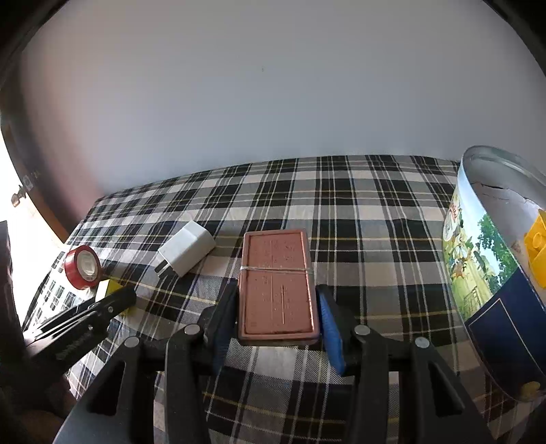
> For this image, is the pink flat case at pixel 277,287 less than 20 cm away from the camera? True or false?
true
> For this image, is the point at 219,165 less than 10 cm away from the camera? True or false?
false
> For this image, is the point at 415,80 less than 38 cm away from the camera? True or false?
true
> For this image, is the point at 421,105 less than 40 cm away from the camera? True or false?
true
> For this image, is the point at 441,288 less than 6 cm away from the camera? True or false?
false
